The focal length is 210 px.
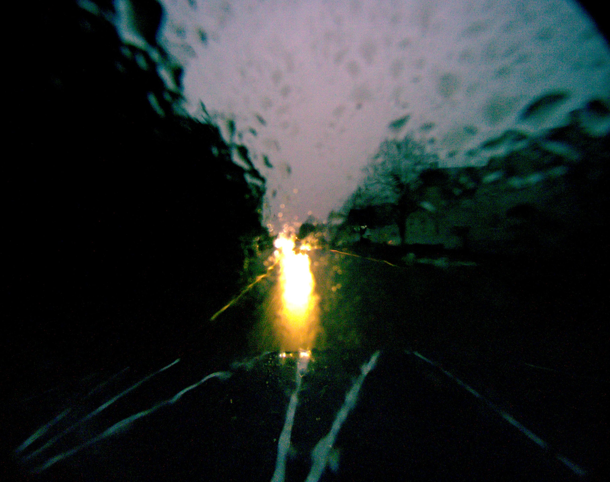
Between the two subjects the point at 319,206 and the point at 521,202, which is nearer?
the point at 521,202

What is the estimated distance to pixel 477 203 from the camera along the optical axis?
19.0 meters

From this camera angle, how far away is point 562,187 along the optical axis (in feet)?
42.0

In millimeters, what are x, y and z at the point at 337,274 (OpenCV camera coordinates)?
(1487, 1482, 10339)

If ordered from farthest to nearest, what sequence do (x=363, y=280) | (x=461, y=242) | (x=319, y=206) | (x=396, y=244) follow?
1. (x=319, y=206)
2. (x=396, y=244)
3. (x=461, y=242)
4. (x=363, y=280)

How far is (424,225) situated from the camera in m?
27.2

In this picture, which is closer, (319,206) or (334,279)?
(334,279)

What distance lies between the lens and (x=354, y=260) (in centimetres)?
1670

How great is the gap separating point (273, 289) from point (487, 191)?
2025 centimetres

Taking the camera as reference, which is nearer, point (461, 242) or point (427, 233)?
point (461, 242)

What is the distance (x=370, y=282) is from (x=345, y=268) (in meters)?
3.92

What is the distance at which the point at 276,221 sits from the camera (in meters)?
41.1

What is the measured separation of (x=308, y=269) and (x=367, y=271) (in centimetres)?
319

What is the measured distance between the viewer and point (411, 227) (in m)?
30.7

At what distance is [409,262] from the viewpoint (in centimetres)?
1314

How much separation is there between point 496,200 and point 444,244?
596 cm

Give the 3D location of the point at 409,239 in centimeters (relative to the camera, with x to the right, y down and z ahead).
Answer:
(1297, -44, 2683)

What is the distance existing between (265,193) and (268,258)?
6.58 metres

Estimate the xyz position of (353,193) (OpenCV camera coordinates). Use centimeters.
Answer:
(679, -720, 3082)

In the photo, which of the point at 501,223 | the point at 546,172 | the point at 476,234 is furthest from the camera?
the point at 476,234

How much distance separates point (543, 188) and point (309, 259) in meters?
16.4

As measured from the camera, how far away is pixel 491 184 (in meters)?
17.7

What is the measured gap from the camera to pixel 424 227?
89.3ft
